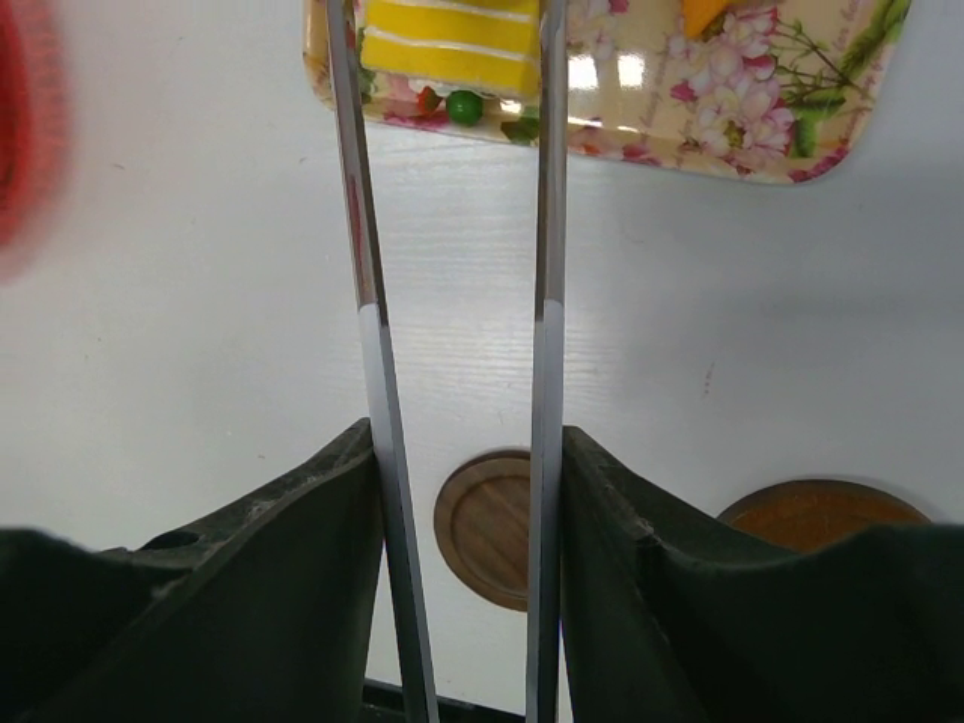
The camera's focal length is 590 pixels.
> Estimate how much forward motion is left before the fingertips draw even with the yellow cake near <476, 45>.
Around 138 mm.
